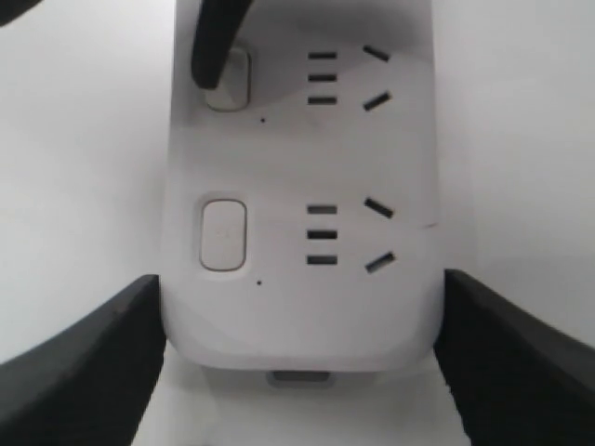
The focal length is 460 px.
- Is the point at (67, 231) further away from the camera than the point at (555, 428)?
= Yes
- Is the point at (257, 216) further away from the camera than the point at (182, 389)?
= No
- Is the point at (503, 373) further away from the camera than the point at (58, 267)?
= No
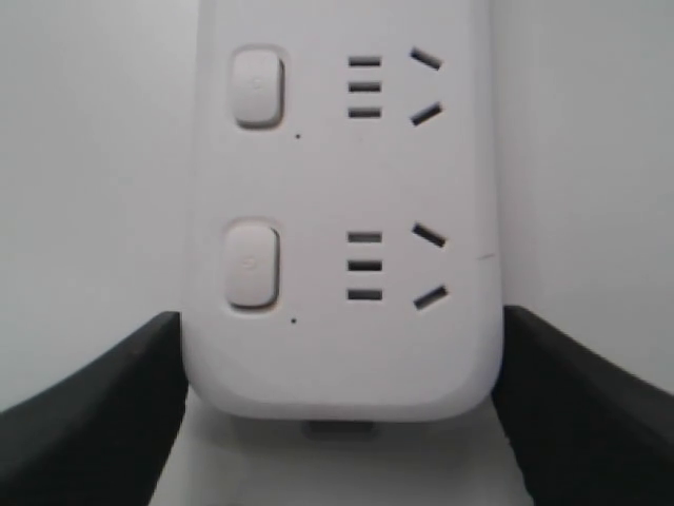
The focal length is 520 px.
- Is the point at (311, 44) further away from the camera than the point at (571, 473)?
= Yes
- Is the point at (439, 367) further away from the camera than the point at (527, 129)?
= No
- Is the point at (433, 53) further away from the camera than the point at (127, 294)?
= No
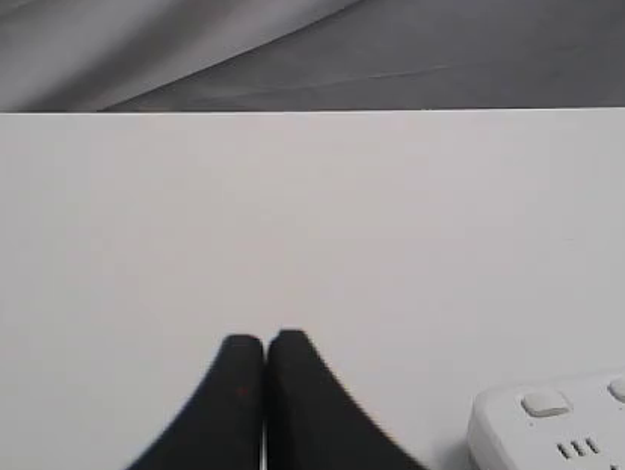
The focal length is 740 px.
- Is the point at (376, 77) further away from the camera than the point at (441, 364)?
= Yes
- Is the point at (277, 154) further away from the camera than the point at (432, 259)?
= Yes
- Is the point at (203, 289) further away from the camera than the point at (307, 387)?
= Yes
